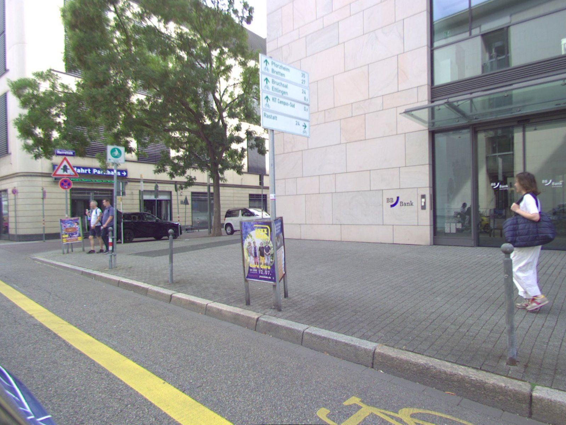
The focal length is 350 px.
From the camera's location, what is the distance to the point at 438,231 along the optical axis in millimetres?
10467

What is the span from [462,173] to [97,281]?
1012 inches

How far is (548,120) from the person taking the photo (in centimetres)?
861

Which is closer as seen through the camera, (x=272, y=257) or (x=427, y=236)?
(x=272, y=257)

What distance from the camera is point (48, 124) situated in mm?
15198

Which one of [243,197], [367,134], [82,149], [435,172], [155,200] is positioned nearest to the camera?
[435,172]

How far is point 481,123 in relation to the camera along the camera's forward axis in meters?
9.46

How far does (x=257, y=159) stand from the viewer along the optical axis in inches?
1566

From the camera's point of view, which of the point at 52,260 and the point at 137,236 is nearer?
the point at 52,260

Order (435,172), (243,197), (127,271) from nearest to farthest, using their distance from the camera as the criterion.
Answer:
1. (127,271)
2. (435,172)
3. (243,197)

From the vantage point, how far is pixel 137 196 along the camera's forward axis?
93.8ft

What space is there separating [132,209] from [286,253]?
25859 millimetres

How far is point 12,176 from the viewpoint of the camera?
24.0 m

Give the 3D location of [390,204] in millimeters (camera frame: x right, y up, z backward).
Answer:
(3440, 233, -11139)

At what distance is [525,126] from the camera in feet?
29.4

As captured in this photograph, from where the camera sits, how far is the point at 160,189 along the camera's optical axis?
30.2 metres

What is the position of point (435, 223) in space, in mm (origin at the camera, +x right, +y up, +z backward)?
(4585, -316, -10427)

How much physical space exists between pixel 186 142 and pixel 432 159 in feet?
42.2

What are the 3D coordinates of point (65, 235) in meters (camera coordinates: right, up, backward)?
(-14.77, -1.52, -24.56)

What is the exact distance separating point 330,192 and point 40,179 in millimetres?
20520

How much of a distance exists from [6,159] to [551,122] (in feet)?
98.6

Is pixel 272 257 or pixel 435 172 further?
pixel 435 172

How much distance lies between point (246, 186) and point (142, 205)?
13250 mm
